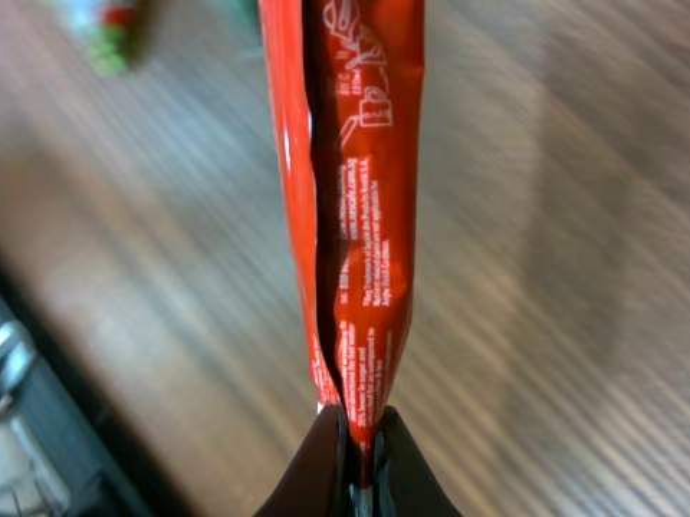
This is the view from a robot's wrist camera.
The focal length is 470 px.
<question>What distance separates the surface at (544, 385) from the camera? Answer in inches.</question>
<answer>5.9 inches</answer>
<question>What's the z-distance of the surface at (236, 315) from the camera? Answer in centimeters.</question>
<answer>21.3 centimeters</answer>
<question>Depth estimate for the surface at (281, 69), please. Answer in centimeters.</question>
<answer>7.5 centimeters</answer>
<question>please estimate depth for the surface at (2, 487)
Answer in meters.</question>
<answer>0.311 meters</answer>
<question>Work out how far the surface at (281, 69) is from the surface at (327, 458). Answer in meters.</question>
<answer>0.061 meters</answer>
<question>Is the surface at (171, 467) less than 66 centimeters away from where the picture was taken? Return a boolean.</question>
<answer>true</answer>
